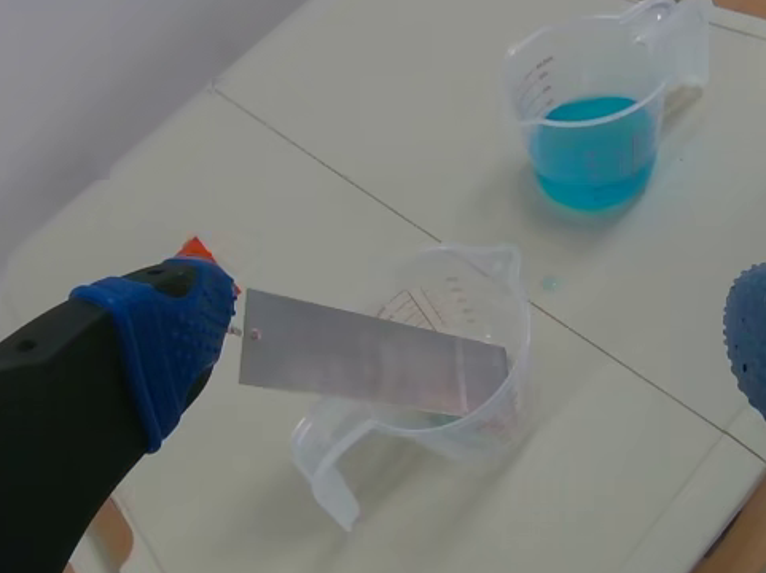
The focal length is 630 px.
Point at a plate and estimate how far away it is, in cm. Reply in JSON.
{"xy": [370, 354], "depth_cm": 30.0}
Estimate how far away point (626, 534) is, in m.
0.288
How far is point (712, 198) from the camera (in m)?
0.369
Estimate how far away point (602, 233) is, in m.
0.378
